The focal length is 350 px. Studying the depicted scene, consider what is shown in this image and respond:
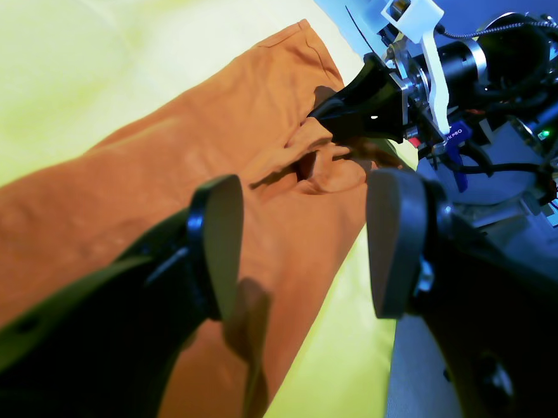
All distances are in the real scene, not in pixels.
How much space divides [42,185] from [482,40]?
36.5 cm

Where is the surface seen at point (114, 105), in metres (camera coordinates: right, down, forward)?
(-0.091, -0.058, 0.205)

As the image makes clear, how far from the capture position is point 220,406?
157mm

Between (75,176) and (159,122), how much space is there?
66 millimetres

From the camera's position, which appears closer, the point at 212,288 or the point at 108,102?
the point at 212,288

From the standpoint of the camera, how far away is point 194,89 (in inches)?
10.07

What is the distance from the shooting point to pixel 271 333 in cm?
19.1

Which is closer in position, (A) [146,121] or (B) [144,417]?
(B) [144,417]

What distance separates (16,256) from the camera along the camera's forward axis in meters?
0.141

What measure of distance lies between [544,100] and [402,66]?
0.142 metres

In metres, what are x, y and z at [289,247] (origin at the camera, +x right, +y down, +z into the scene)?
(0.008, 0.026, 0.230)

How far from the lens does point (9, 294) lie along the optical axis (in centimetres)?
13.5

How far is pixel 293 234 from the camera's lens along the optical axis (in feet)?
0.786

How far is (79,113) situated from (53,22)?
0.061 m

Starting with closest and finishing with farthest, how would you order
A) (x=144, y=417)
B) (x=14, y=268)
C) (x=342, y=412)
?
(x=144, y=417)
(x=14, y=268)
(x=342, y=412)

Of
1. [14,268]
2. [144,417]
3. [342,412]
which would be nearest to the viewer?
[144,417]

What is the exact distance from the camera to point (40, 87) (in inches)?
7.16

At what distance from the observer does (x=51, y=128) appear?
175 mm

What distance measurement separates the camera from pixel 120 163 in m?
0.184

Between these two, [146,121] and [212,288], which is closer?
[212,288]

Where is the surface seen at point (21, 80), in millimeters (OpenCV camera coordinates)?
(-122, -61, 177)

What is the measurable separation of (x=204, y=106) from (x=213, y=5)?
0.137 metres

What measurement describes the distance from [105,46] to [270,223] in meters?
0.147
